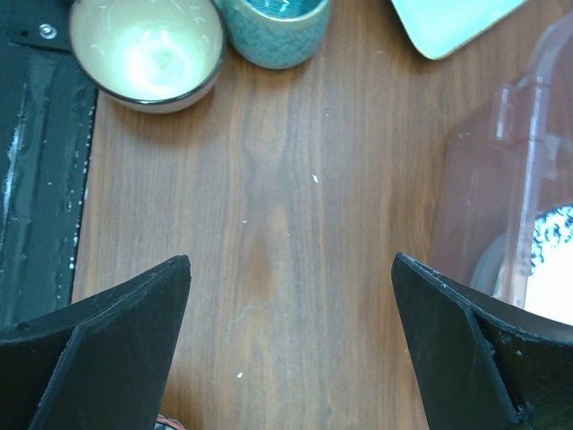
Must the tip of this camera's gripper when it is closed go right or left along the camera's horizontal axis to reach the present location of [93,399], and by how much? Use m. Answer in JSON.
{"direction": "left", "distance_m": 0.044}

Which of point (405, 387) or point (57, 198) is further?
point (405, 387)

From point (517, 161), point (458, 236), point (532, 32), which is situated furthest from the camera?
point (532, 32)

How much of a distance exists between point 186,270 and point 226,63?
0.987 feet

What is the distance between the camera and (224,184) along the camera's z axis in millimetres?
362

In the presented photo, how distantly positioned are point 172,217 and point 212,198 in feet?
0.143

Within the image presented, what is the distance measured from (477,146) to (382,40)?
0.167 m

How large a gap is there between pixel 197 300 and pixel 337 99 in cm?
26.2

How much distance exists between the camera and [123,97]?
0.291 m

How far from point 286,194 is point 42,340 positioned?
315 mm

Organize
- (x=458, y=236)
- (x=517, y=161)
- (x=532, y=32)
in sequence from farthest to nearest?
1. (x=532, y=32)
2. (x=458, y=236)
3. (x=517, y=161)

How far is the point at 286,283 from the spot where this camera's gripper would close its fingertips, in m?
0.216

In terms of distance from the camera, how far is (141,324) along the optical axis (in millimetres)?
103

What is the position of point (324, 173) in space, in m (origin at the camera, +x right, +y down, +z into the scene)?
(0.033, -0.051, 0.381)

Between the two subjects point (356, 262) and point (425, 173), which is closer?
point (356, 262)

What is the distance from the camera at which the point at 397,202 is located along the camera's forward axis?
39.1 cm

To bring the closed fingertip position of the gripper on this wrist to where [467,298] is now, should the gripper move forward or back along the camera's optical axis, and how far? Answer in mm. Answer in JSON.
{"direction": "back", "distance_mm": 56}

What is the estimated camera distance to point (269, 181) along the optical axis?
370mm

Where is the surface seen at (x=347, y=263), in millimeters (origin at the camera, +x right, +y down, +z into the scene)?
(57, 46, 374)

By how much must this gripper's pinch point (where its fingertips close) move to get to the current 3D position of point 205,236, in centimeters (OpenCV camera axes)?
(-8.7, -0.1, 20.4)

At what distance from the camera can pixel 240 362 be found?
0.345 m

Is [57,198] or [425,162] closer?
[57,198]

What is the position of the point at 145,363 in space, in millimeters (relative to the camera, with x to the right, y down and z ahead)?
(-45, 43, 105)

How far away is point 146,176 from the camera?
350mm

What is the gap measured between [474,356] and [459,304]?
0.013 m

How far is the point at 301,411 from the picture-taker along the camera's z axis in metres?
0.349

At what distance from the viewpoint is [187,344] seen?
339 mm
